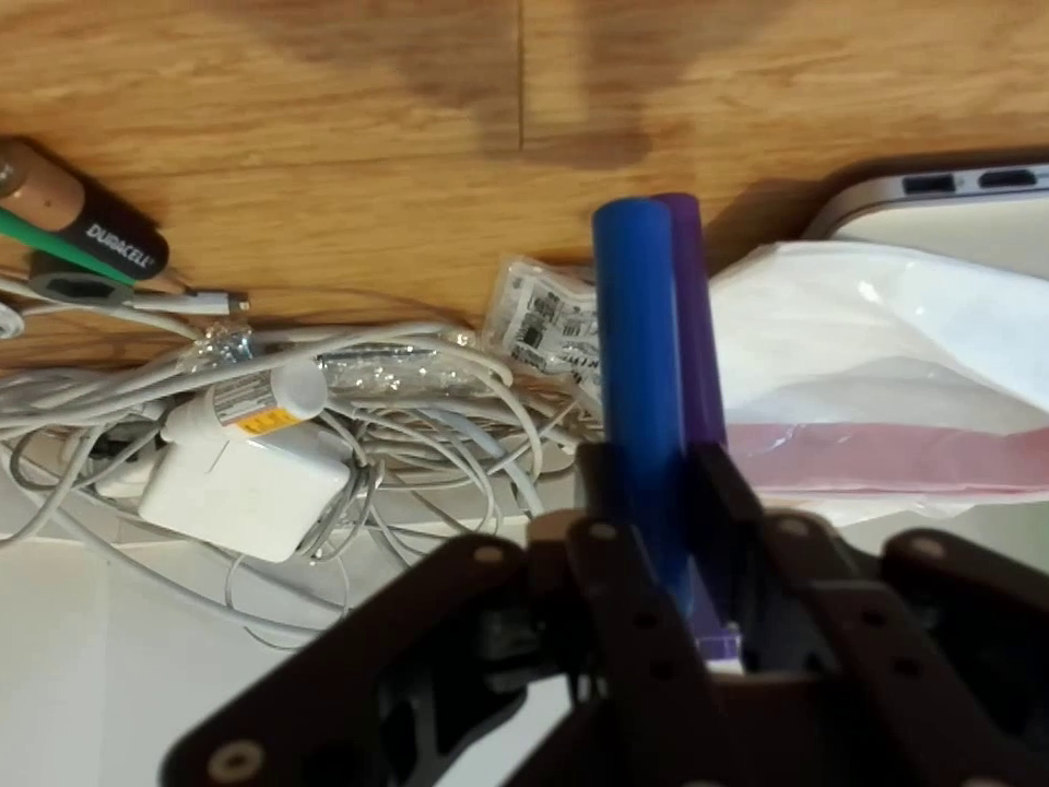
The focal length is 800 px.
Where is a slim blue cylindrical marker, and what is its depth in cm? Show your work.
Location: (639, 362)
Opposite edges: (603, 409), (680, 404)
Span in the image = √((680 - 603)² + (409 - 404)²) = 77 px
Real span ≈ 1.6 cm
Distance from the camera = focal length × real span / span in the image = 800 × 1.6 / 77 = 16.6 cm
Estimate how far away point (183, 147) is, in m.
0.176
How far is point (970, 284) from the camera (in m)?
0.233
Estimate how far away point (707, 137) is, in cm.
18.5
